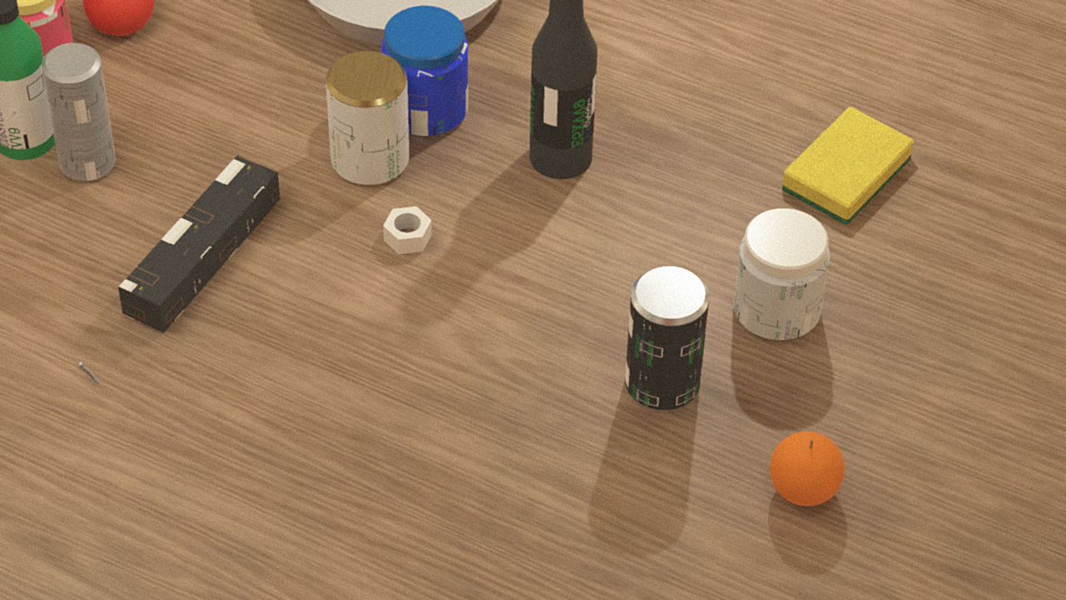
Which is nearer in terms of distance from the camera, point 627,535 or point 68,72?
point 627,535

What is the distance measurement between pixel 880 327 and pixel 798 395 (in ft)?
0.371

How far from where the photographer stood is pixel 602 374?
219.6cm

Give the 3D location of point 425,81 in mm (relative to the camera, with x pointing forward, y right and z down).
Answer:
(2327, -100, -204)

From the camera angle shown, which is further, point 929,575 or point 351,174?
point 351,174

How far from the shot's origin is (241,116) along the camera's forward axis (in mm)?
2402

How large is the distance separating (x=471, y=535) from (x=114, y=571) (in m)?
0.295

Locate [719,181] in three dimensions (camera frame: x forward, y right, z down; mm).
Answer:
(2355, 176, -112)

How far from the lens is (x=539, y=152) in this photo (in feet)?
7.674

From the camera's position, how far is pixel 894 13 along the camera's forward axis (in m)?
2.515

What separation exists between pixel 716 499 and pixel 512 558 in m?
0.183

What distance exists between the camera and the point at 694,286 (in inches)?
82.80

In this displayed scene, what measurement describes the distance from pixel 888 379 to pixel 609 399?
24.8cm

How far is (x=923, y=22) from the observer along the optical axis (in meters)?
2.507

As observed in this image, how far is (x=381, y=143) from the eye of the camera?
2300 millimetres

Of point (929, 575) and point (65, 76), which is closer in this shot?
point (929, 575)

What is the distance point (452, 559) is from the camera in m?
2.062
